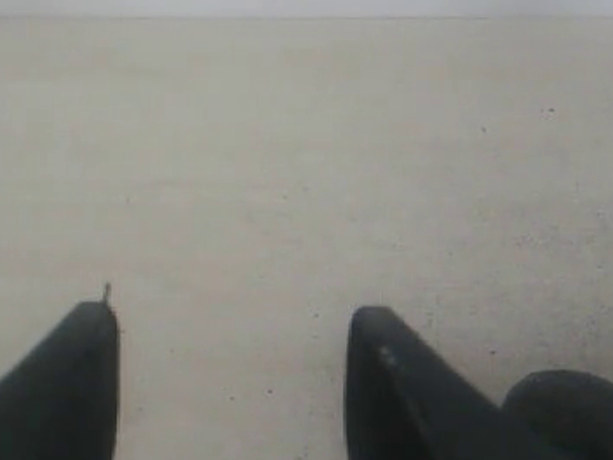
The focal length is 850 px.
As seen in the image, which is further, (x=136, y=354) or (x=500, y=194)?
(x=500, y=194)

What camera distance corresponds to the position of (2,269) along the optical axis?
1.333 ft

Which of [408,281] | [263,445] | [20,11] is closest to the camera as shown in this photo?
[263,445]

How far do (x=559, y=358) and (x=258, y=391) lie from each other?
129 millimetres

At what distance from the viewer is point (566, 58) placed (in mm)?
610

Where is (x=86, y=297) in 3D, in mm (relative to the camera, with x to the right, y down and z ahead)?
(-102, 31, 394)

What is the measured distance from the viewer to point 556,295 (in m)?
0.410

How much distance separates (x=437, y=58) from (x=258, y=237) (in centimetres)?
24.2

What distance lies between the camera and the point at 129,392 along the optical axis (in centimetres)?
34.8

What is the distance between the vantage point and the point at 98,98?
0.542 m

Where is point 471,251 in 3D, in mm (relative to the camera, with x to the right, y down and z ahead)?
(81, 10, 432)

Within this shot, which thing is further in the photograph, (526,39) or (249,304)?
(526,39)

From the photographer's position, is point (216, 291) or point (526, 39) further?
point (526, 39)

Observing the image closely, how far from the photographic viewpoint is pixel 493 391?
361 mm

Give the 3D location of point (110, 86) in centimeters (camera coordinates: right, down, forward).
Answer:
(-13.0, -9.5, 55.6)

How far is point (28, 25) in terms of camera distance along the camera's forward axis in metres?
0.629

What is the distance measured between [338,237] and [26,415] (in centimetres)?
35.2

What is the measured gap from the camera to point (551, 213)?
0.462m

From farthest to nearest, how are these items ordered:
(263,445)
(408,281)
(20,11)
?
1. (20,11)
2. (408,281)
3. (263,445)

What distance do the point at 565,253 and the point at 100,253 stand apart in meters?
0.229

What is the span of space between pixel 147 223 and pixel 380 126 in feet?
0.547

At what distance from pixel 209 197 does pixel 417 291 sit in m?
0.125

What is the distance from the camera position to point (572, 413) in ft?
0.853
